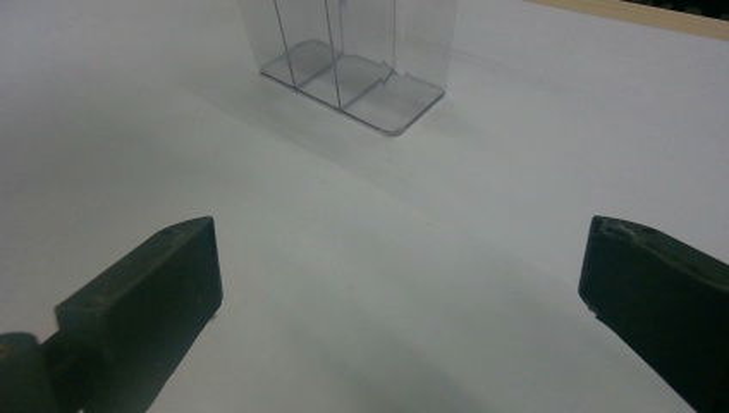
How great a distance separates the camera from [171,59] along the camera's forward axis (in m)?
0.295

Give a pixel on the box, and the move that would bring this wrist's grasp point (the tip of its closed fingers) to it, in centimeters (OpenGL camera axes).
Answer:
(361,71), offset (-1.0, 7.8, -8.8)

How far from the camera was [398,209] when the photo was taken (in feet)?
0.603

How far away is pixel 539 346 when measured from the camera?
0.138 metres

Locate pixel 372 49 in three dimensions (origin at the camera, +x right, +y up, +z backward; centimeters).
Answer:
(0.4, 7.7, -18.4)

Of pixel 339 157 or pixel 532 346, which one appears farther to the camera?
pixel 339 157

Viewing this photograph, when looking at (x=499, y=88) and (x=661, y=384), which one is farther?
(x=499, y=88)

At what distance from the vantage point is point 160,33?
0.326 metres

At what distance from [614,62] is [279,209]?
0.246 metres

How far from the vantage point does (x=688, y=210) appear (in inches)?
6.83

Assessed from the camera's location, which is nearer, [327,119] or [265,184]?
[265,184]

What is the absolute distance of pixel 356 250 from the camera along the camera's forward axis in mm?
170

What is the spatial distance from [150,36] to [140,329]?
0.344 metres

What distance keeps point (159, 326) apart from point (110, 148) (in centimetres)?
20.6

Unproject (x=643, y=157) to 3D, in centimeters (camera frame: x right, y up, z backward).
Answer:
(14.9, 2.6, -19.7)

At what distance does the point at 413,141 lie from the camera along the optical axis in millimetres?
214

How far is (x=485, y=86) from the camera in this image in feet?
0.806

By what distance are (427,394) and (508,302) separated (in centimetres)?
4.9
